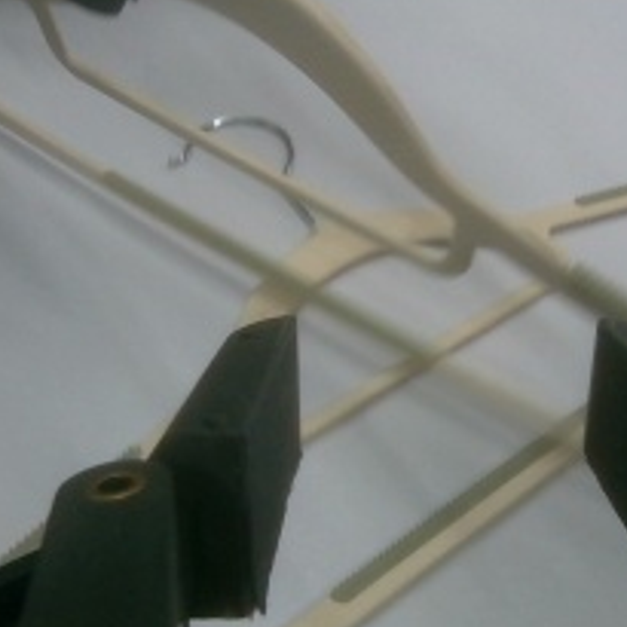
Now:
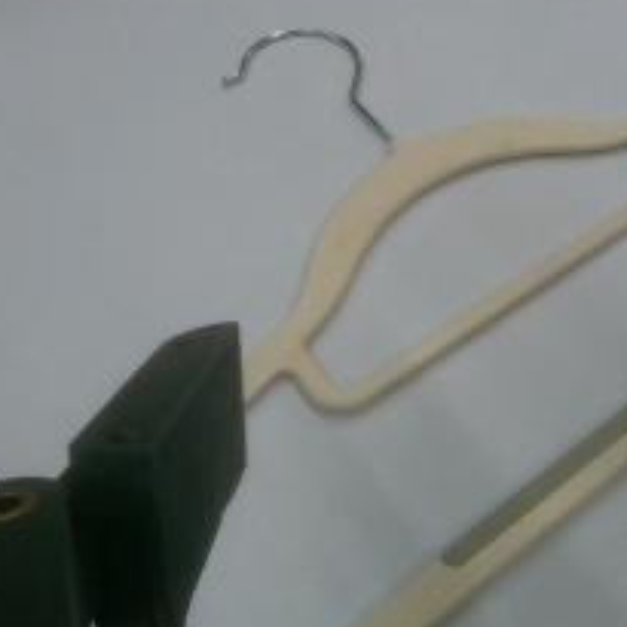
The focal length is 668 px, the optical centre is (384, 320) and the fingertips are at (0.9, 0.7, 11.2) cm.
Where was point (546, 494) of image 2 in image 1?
[426, 540]
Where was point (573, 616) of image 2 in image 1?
out of view
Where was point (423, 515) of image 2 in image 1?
[318, 558]
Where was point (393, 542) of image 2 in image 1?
[286, 588]
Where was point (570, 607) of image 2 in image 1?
out of view
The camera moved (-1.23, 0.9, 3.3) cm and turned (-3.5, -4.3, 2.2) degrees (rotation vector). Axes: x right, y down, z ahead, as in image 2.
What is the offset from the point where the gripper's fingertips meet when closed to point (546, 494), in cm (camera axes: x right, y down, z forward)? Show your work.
Match in image 1: (426, 540)
Lens distortion: small
Corrected for the turn = (426, 540) rotated by (3.5, 4.3, -2.2) degrees = (483, 494)
Parallax in x = 483 - 546 = -63 px
Pixels from centre = 483 - 384 = 99 px
Depth = (focal length * move right - pixels from centre * move ahead) / parallax = (668 * (-1.23) - 99 * 3.3) / (-63) = (-821.64 - 326.7) / (-63) = -1148.34 / (-63) = 18.2 cm
Right of the camera = (x - centre x) * depth / focal length = (546 - 384) * 18.2 / 668 = 4.4 cm
Down from the camera = (y - centre y) * depth / focal length = (494 - 320) * 18.2 / 668 = 4.7 cm
Offset = (right, down, depth) - fingertips = (4.4, 4.7, 18.2) - (0.9, 0.7, 11.2) = (3.5, 4.0, 7.0) cm
Between the fingers? no
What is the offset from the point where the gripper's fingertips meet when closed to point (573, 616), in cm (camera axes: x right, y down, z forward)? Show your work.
Match in image 1: out of view, so can't triangulate
Depth by eye: about 16.4 cm
Right of the camera = (x - centre x) * depth / focal length = (573 - 384) * 16.4 / 668 = 4.6 cm
Down from the camera = (y - centre y) * depth / focal length = (616 - 320) * 16.4 / 668 = 7.3 cm
Offset = (right, down, depth) - fingertips = (4.6, 7.3, 16.4) - (0.9, 0.7, 11.2) = (3.7, 6.6, 5.2) cm
Between the fingers? no
